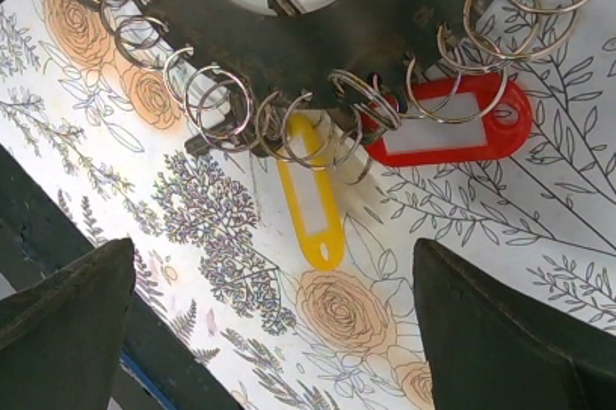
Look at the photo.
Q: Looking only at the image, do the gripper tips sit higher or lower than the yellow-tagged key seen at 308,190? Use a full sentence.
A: In the image, the gripper tips appear lower than the yellow-tagged key seen at 308,190.
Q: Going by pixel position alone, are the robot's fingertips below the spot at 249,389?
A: No.
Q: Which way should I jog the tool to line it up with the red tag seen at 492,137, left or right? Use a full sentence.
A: For alignment with the red tag seen at 492,137, the direction of travel is right.
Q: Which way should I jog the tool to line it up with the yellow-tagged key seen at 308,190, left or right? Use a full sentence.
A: For alignment with the yellow-tagged key seen at 308,190, the direction of travel is right.
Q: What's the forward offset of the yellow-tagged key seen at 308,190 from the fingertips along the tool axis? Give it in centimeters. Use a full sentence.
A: Along the gripper's pointing direction, the yellow-tagged key seen at 308,190 lies ahead of the fingertips by 3.9 centimeters.
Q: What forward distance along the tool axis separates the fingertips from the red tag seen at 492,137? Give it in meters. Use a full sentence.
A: Ignoring sideways offset, the red tag seen at 492,137 is ahead of the fingertips along the tool axis by 0.021 meters.
